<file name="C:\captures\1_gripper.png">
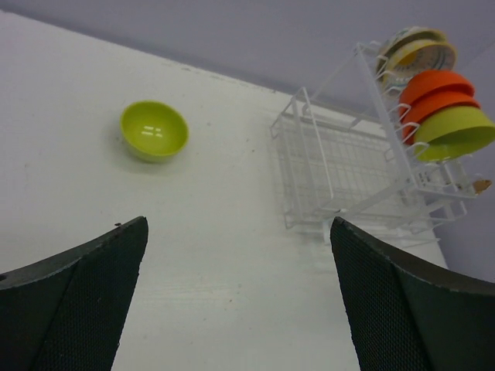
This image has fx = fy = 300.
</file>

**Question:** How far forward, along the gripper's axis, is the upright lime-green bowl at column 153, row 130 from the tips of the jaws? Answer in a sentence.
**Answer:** In the pointing direction, the distance still to close between the jaws and the upright lime-green bowl at column 153, row 130 is 35.2 centimetres.

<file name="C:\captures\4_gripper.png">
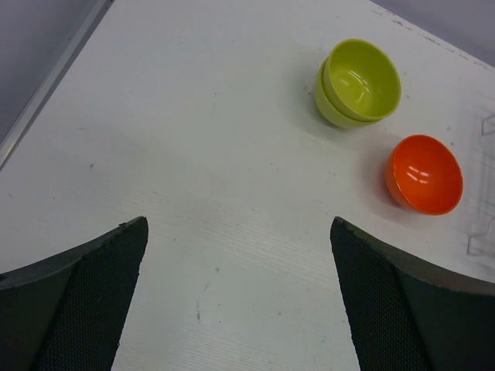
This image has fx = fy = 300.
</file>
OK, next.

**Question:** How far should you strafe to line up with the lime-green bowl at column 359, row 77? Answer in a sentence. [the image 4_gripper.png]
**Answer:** Taken left-right from the claw, the lime-green bowl at column 359, row 77 is located 16.7 centimetres right.

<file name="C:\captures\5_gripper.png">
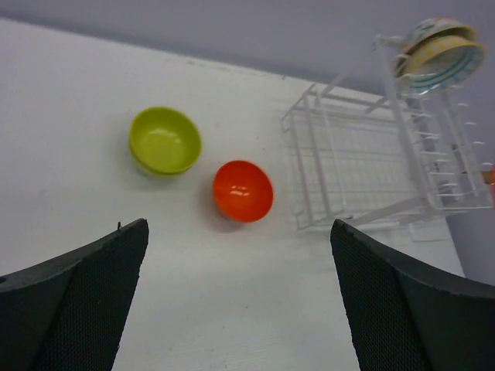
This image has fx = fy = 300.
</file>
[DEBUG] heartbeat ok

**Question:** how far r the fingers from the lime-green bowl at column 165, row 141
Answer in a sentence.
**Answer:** The lime-green bowl at column 165, row 141 sits 40.8 centimetres from the gripper's fingertips.

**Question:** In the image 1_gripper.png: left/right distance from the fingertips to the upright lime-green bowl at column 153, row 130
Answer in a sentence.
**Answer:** Laterally, the upright lime-green bowl at column 153, row 130 lies away from the gripper tips by 16.3 centimetres left.

